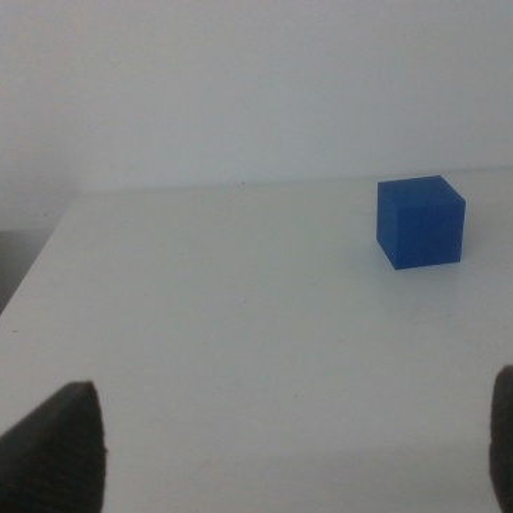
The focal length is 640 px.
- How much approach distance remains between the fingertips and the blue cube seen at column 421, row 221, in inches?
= 13.5
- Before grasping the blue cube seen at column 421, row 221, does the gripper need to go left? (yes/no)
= No.
